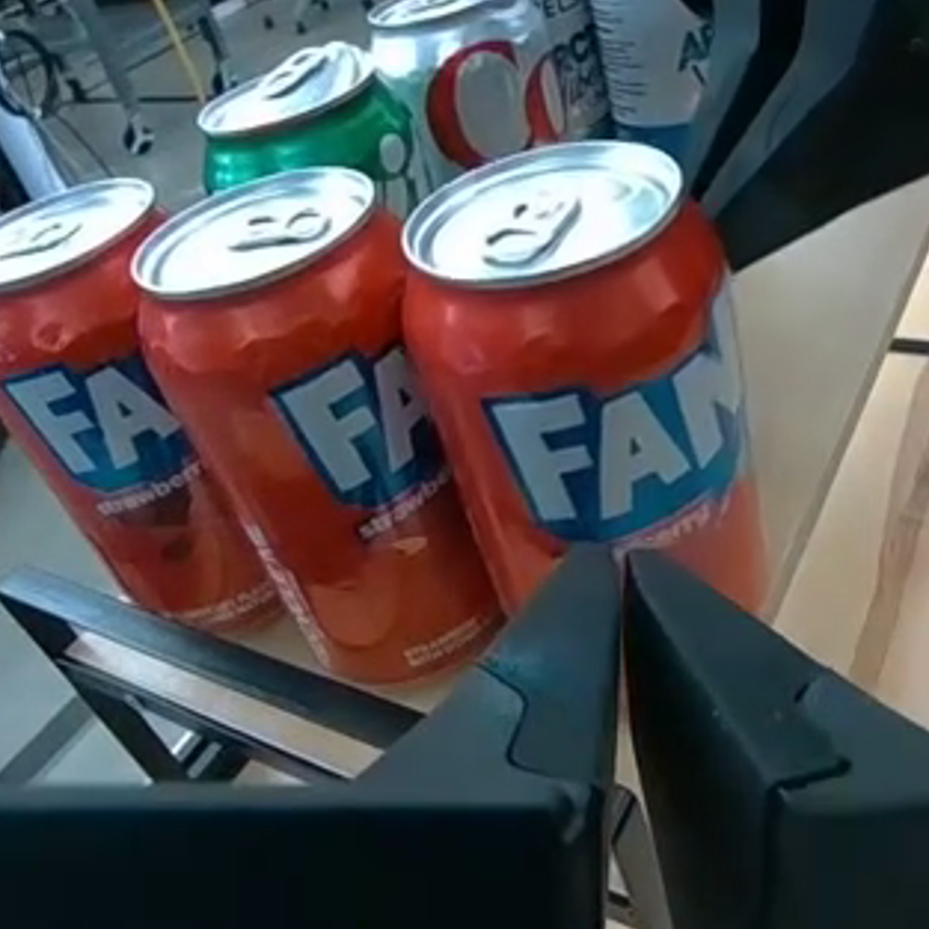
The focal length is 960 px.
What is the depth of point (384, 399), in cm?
20.1
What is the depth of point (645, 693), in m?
0.088
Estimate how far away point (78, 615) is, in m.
0.260
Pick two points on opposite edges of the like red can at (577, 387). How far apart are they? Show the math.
Real size ≈ 5.7 cm
Edges: (433, 407), (736, 367)
Size in pixels = √((736 - 433)² + (407 - 367)²) = 306 px
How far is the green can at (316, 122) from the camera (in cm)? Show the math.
Real size ≈ 6.0 cm
Edges: (203, 110), (410, 133)
Size in pixels = √((410 - 203)² + (133 - 110)²) = 208 px
Depth = focal length · real size / size in pixels = 960 · 6.0 / 208 = 27.7 cm
